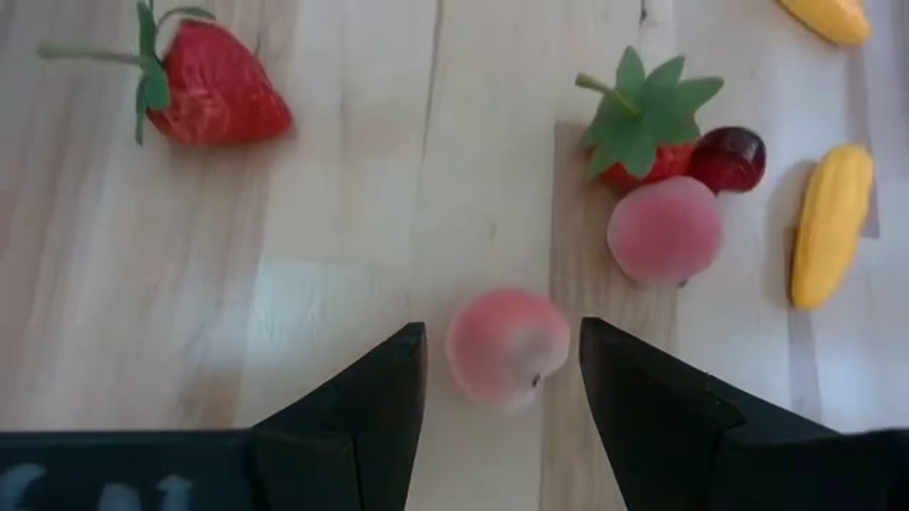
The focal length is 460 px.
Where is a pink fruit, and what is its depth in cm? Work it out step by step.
Location: (506, 342)
Edge pixels: (463, 389), (549, 302)
Size in pixels = sqrt((549 - 463)^2 + (389 - 302)^2) = 122 px
Real size: about 3.3 cm
Distance = focal length * real size / size in pixels = 460 * 3.3 / 122 = 12.4 cm
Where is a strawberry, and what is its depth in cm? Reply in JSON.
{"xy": [209, 101], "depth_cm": 11.2}
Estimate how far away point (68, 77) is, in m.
0.129
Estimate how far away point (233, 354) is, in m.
0.126
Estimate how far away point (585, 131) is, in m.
0.157
